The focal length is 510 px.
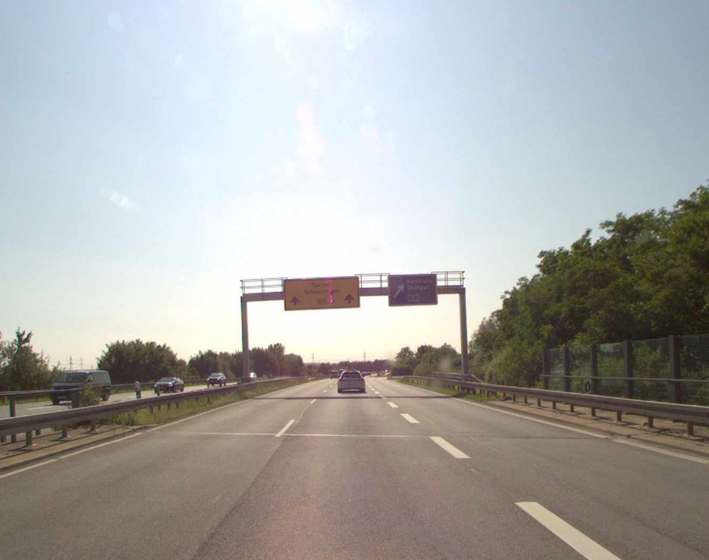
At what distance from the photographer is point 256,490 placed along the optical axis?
6181 millimetres

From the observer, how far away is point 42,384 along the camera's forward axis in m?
38.3

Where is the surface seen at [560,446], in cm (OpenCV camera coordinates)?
(395, 316, 964)

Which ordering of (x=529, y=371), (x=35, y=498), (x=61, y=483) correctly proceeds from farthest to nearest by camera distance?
(x=529, y=371) > (x=61, y=483) > (x=35, y=498)

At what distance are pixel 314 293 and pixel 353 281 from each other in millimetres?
2837

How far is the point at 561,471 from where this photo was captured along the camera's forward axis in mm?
7088

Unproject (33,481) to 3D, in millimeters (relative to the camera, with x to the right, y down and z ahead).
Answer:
(-4609, 2820, 6840)

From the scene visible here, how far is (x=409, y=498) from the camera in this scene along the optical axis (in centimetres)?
571

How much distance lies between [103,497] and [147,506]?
0.89 metres

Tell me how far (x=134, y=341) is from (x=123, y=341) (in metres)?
6.38

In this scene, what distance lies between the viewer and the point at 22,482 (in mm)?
6790

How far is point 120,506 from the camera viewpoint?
18.1 feet

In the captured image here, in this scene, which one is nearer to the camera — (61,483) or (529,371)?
(61,483)

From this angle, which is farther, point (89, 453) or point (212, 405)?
point (212, 405)

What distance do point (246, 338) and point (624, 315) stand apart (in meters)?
23.1

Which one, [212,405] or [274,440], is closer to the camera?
[274,440]

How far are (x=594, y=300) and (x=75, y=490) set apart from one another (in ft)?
88.2

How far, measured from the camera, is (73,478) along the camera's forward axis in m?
6.89

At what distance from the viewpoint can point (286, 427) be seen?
13.4m

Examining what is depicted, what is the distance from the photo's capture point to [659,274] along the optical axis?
2515 cm

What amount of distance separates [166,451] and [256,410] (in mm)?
9742

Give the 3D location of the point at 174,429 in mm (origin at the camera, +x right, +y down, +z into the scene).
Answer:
(-4919, 3994, 13369)

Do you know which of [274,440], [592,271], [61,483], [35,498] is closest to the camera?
[35,498]
